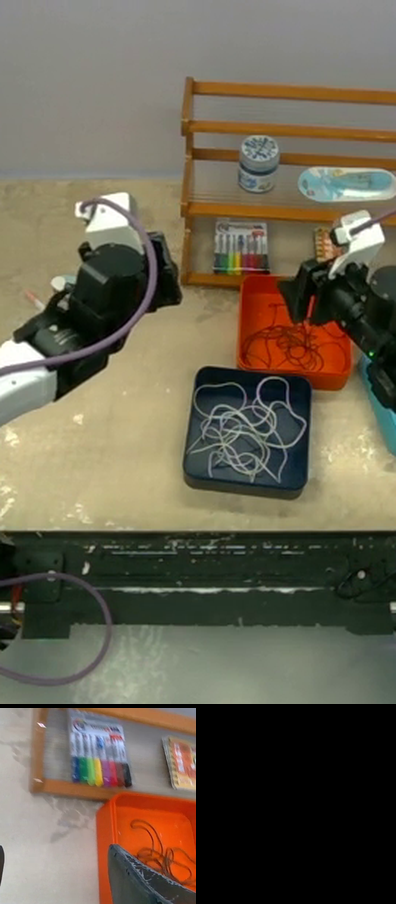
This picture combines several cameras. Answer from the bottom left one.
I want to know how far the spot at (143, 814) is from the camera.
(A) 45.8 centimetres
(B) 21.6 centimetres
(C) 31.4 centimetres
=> (A)
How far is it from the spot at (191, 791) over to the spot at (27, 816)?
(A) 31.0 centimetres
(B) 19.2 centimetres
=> (A)
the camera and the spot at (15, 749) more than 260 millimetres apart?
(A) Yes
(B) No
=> (A)
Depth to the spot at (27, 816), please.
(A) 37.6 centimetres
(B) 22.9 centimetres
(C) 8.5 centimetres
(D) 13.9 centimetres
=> (A)
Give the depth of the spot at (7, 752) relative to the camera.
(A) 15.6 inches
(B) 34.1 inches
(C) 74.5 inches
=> (A)
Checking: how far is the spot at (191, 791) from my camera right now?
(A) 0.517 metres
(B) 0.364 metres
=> (A)
